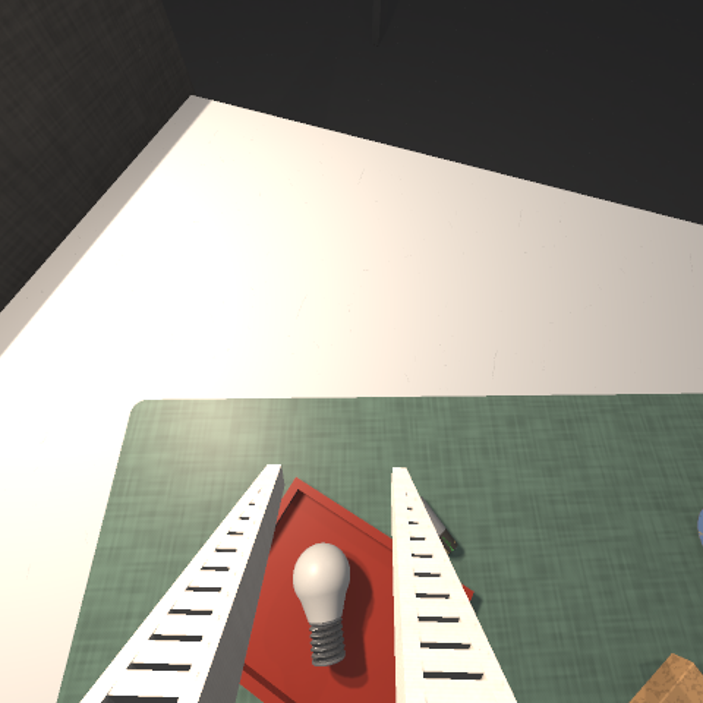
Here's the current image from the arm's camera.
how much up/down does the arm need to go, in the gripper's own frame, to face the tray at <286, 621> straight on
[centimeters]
down by 25.0 centimeters
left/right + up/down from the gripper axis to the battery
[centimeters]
right by 7.1 centimeters and down by 20.8 centimeters
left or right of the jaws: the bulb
left
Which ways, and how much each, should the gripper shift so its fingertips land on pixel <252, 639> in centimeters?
left by 8.6 centimeters, down by 25.5 centimeters and forward by 4.8 centimeters
